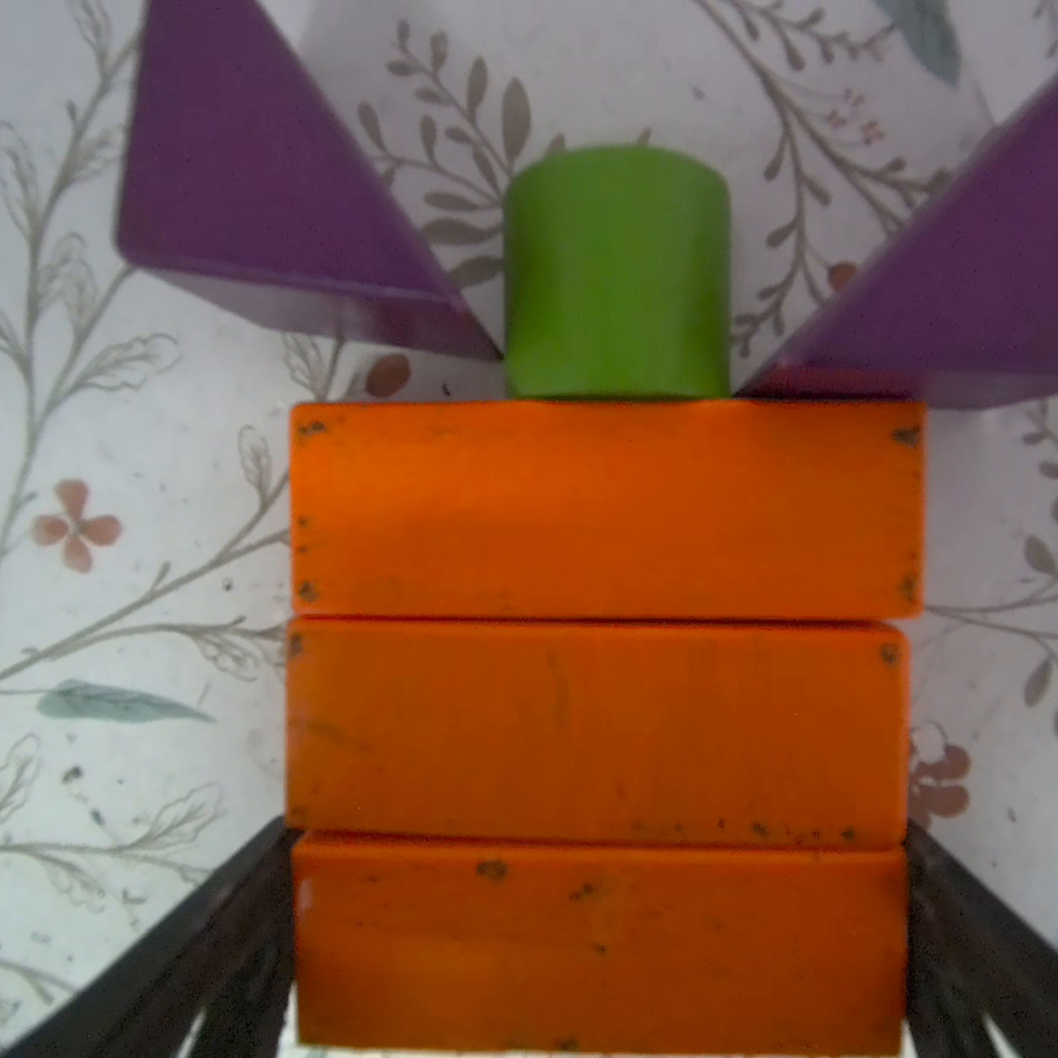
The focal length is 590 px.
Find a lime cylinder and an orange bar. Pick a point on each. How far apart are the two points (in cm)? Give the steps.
Lime cylinder: pixel (616, 218), depth ≈ 7.9 cm
Orange bar: pixel (510, 509), depth ≈ 8.3 cm
Gap in the image plane ≈ 3.9 cm
Depth gap = 8.3 - 7.9 = 0.4 cm
Total distance = sqrt(gap in the image plane^2 + depth gap^2) = sqrt(3.9^2 + 0.4^2) = 3.9 cm
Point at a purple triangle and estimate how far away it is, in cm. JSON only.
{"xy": [1004, 302], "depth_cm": 6.6}
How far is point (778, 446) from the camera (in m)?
0.082
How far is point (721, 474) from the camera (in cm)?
8.2
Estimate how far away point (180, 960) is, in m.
0.067
